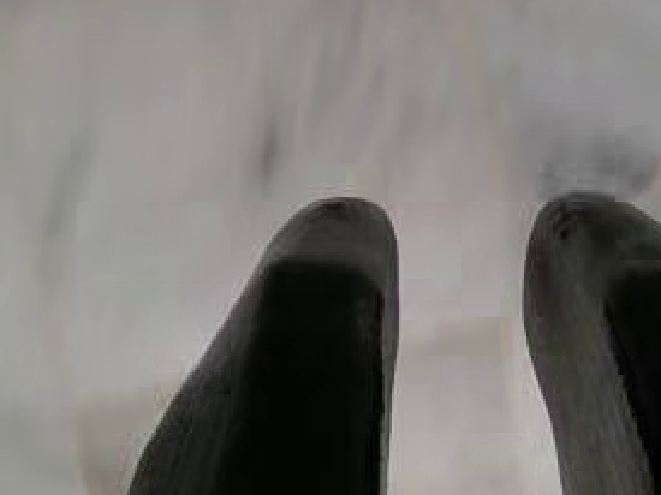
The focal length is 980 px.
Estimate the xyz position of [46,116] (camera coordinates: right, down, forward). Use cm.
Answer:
(-23.9, -11.2, 82.8)

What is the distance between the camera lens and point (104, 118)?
0.81 m

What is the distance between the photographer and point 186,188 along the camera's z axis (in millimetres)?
779

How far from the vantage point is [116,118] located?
804 mm

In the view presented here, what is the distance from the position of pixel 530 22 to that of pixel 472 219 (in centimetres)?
14.4

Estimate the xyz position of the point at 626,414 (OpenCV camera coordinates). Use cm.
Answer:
(2.0, 1.1, 6.4)

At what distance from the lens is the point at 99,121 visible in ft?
2.66

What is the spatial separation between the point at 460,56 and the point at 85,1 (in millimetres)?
334

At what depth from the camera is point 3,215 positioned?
2.786 ft

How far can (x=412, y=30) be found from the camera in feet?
2.26

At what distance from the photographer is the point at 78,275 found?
32.61 inches

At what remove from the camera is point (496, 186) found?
67.5 centimetres

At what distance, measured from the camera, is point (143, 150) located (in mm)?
795

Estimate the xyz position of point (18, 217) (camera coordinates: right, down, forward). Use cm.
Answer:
(-26.5, -2.7, 84.5)
